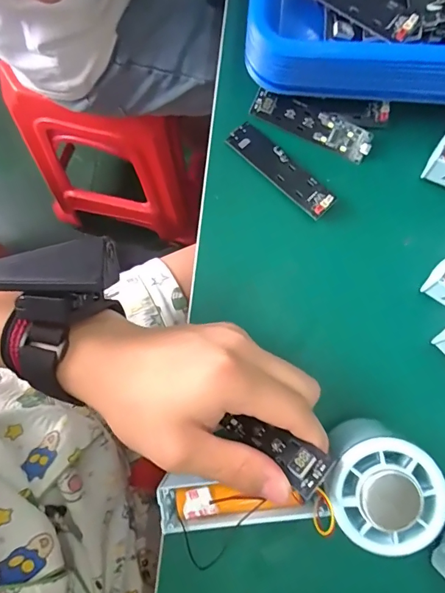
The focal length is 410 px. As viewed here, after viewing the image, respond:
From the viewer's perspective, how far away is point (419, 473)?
0.209 m

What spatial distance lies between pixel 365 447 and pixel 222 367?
0.284 ft

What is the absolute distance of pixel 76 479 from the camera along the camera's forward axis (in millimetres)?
384

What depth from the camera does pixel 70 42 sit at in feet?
1.597

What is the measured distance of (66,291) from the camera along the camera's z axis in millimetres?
220

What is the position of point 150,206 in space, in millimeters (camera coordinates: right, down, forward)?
(-157, -197, 902)

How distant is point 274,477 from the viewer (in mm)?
204

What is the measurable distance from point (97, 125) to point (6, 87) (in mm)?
144

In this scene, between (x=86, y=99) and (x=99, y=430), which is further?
(x=86, y=99)

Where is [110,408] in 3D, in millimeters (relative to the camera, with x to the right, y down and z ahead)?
(-62, 62, 227)

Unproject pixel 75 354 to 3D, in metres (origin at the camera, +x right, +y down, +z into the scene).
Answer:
(-0.082, 0.033, 0.232)

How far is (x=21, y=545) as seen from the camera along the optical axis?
32.5 cm

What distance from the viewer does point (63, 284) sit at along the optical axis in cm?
21.9

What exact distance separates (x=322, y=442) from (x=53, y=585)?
0.825 ft

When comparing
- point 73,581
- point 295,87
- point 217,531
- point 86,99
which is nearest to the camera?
point 217,531

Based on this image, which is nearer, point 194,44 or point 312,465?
point 312,465

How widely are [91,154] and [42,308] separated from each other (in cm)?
99.8

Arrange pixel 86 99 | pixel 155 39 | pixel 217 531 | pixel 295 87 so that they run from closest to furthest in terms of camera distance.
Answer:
pixel 217 531, pixel 295 87, pixel 155 39, pixel 86 99

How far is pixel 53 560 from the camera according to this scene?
12.85 inches

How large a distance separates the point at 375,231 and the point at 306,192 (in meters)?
0.057

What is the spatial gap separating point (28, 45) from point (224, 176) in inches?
14.67

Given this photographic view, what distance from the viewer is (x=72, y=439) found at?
391 mm
